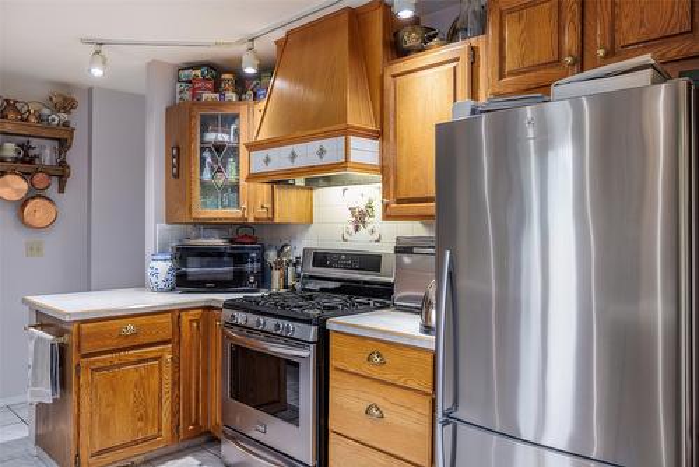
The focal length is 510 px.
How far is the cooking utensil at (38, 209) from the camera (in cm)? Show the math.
Opposite edges: (19, 211), (58, 211)
Physical size ≈ 28.4 cm
Apparent size = 58 - 19 = 39 px
Distance from the camera = focal length · physical size / apparent size = 510 · 28.4 / 39 = 371.4 cm
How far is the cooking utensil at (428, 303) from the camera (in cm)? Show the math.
Opposite edges: (432, 279), (430, 334)
Physical size ≈ 21.0 cm
Apparent size = √((432 - 430)² + (334 - 279)²) = 55 px
Distance from the camera = focal length · physical size / apparent size = 510 · 21.0 / 55 = 194.7 cm
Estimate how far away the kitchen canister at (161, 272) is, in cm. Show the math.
Opposite edges: (161, 252), (161, 291)
Physical size ≈ 24.2 cm
Apparent size = 291 - 252 = 39 px
Distance from the camera = focal length · physical size / apparent size = 510 · 24.2 / 39 = 316.5 cm
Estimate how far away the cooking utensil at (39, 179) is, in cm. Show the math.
Opposite edges: (29, 180), (51, 180)
Physical size ≈ 15.9 cm
Apparent size = 51 - 29 = 22 px
Distance from the camera = focal length · physical size / apparent size = 510 · 15.9 / 22 = 368.6 cm
